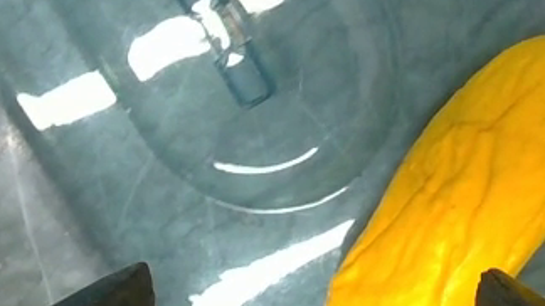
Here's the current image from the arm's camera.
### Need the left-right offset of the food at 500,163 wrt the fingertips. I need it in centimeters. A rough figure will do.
right 5 centimeters

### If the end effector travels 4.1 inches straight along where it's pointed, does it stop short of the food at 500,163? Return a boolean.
false

